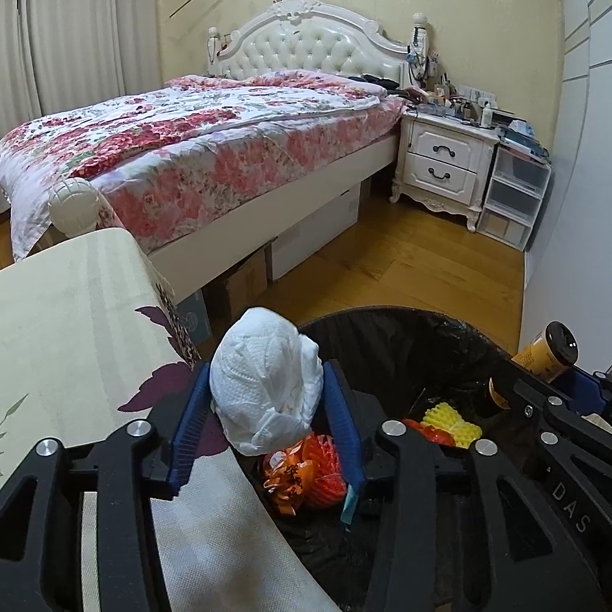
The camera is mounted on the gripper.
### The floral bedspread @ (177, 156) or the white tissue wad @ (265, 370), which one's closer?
white tissue wad

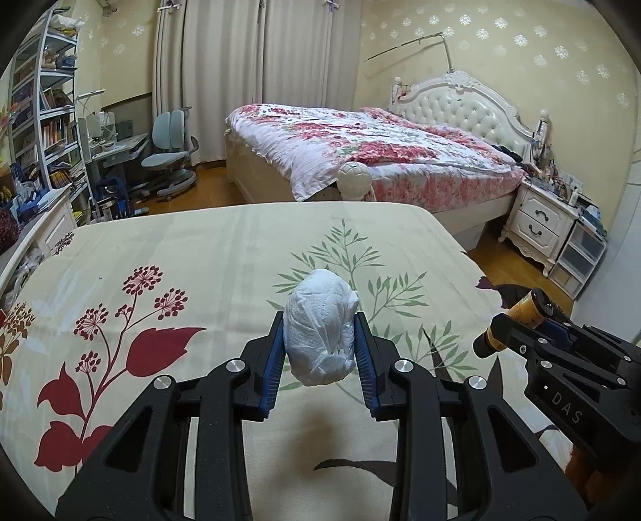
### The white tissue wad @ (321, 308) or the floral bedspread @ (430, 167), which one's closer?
white tissue wad

